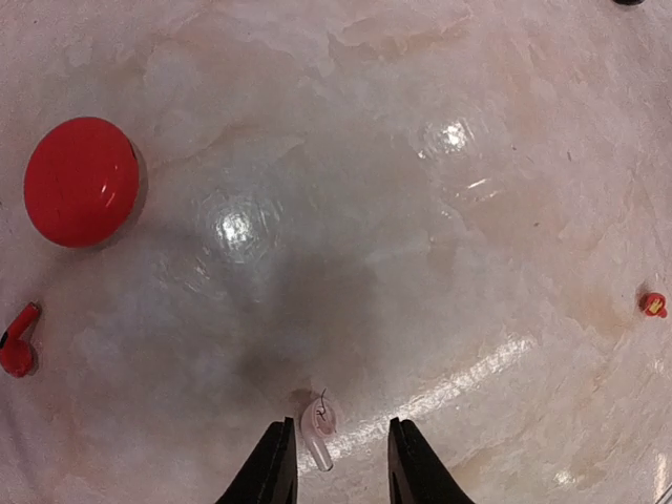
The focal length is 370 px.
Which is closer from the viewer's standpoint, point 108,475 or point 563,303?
point 108,475

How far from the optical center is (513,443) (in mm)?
151

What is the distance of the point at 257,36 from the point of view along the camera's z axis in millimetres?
138

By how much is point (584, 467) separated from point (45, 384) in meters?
0.283

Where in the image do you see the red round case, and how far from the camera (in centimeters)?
(80,181), 10.7 centimeters

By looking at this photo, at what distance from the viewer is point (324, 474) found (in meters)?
0.136

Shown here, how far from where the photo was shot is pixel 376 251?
143mm

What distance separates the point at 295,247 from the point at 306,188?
0.074 ft

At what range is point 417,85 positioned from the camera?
0.487ft

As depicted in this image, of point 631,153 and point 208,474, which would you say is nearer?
point 208,474

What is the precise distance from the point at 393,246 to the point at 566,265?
92 millimetres

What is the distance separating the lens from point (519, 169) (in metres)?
0.155

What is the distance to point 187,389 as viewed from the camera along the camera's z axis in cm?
12.9

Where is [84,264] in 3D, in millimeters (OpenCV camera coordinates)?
(-100, 4, 124)

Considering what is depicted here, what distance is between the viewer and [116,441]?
12.2cm

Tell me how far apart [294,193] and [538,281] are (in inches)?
4.56

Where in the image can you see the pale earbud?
(319, 431)

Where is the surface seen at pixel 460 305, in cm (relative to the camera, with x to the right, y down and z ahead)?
(5.1, 2.2, 14.8)
